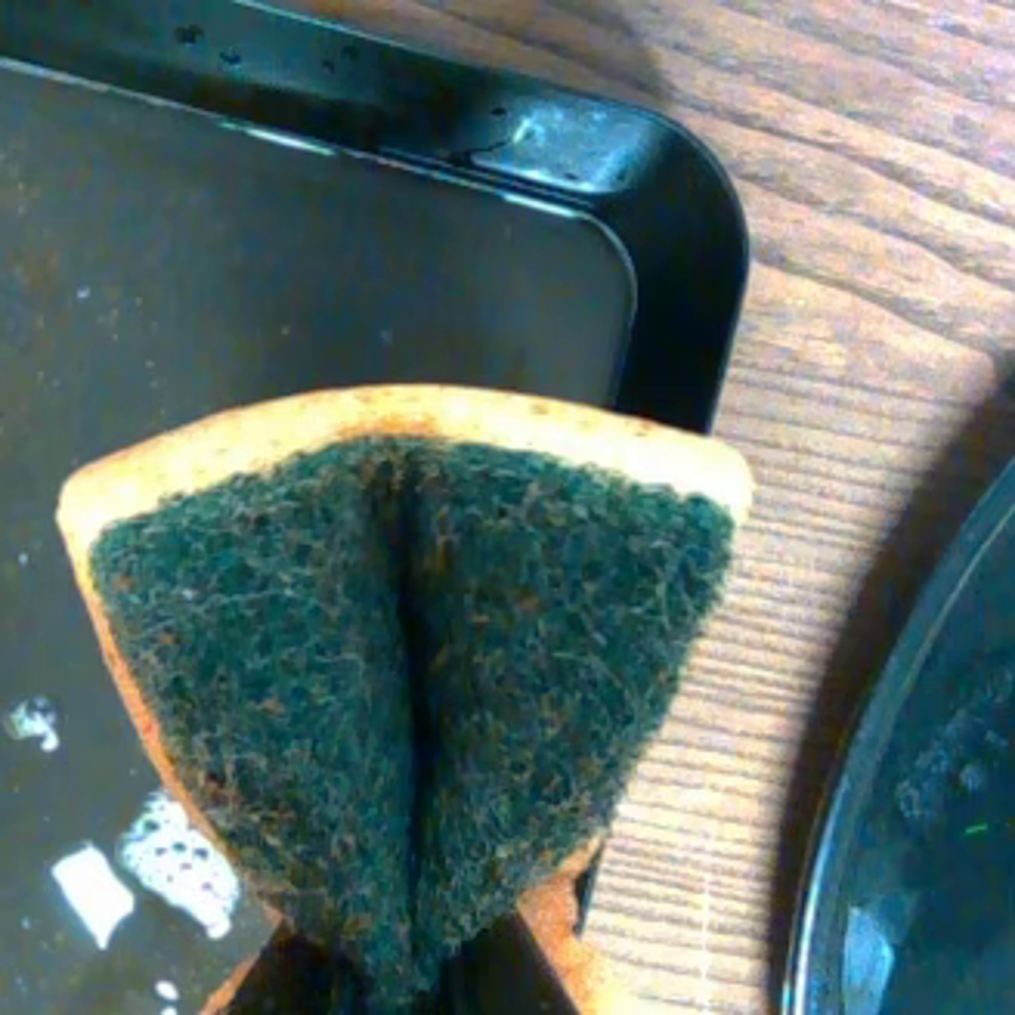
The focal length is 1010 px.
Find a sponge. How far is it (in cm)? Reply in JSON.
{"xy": [400, 570], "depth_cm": 8.3}
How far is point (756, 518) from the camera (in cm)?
21.8
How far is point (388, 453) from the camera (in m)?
0.08
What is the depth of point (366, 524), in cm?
7.9
